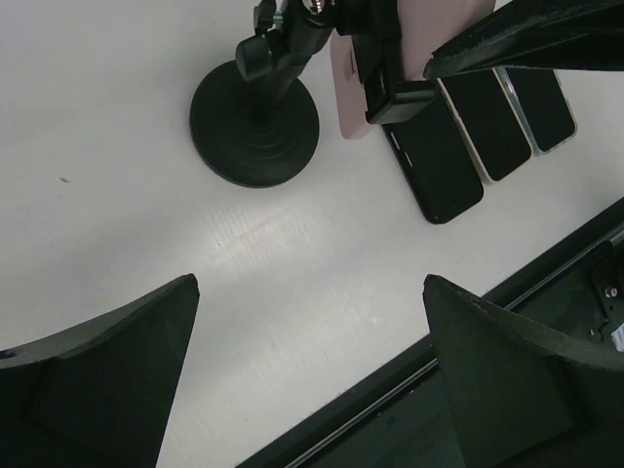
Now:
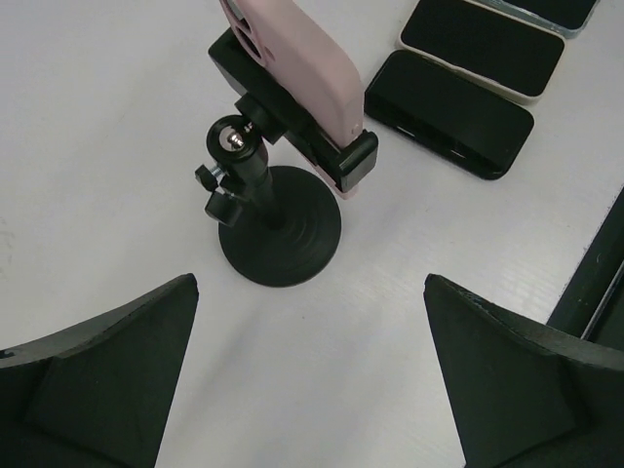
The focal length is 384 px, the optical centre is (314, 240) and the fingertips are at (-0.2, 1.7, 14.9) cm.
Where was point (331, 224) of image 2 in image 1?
[298, 160]
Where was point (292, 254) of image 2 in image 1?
[251, 155]
